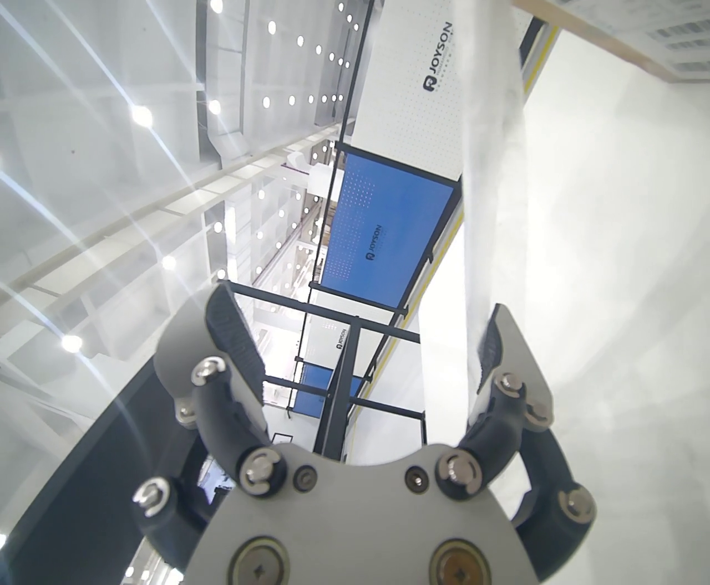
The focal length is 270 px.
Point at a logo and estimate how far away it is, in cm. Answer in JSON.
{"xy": [378, 230], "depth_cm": 254.2}
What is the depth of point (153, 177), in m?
3.722
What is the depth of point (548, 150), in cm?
24.6
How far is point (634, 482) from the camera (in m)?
0.110
